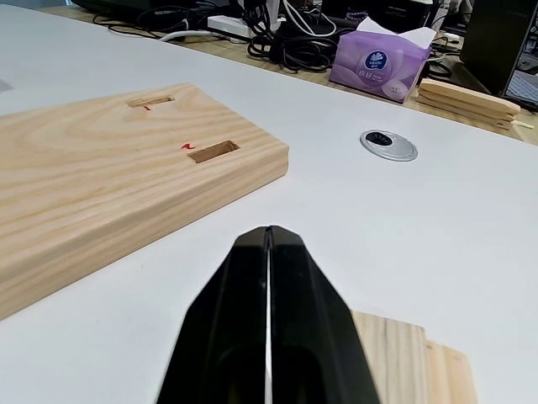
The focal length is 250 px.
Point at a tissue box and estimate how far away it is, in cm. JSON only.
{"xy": [380, 62], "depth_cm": 36.4}
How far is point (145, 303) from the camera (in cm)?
11.9
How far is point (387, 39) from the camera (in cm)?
35.8
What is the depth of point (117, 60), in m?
0.33
